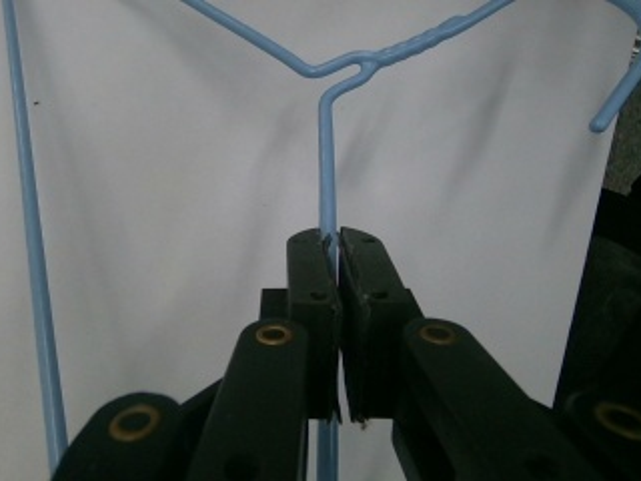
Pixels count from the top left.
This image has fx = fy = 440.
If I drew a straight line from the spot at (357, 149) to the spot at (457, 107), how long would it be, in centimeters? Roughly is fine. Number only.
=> 4
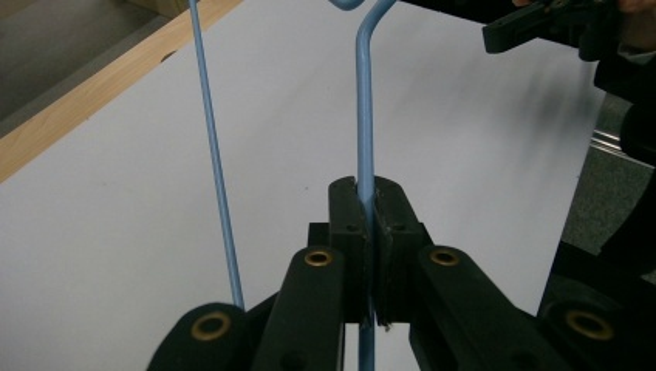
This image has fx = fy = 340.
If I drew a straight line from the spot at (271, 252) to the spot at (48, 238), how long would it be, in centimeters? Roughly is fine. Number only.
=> 21
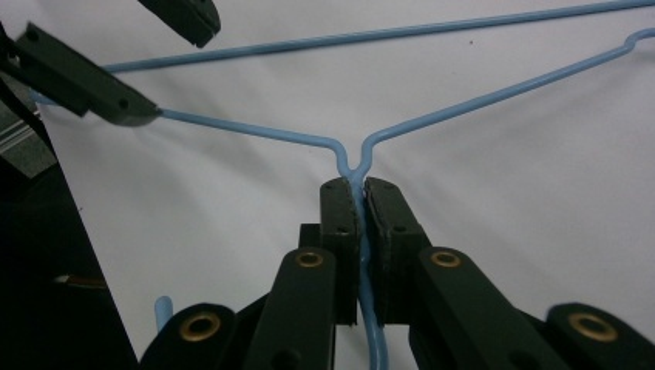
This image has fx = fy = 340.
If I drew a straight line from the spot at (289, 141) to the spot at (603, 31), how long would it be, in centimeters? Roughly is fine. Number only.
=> 17
